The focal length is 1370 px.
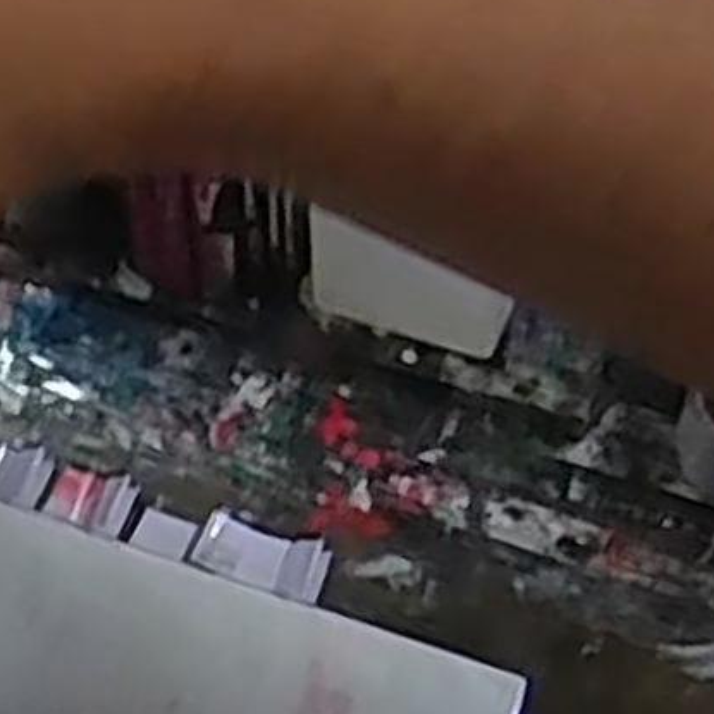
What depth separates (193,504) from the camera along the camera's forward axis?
2.089 feet

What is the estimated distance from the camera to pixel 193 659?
1.934 ft

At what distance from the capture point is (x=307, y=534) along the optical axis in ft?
2.052

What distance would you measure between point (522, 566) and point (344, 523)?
0.082 m

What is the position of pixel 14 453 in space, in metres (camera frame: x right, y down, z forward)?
(-0.165, 0.047, 0.652)

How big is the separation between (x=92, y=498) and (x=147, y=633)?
3.01 inches

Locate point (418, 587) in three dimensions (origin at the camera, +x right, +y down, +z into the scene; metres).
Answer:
(0.027, 0.103, 0.613)

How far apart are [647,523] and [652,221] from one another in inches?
15.07

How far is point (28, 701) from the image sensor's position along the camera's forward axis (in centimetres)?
57.3

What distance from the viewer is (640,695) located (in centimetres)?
58.8

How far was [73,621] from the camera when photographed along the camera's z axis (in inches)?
23.41

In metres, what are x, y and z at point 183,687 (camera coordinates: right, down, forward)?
(-0.075, 0.142, 0.583)

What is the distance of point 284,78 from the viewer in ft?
0.683

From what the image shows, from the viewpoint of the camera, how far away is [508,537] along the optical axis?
630 mm

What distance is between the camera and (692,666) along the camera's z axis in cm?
59.6
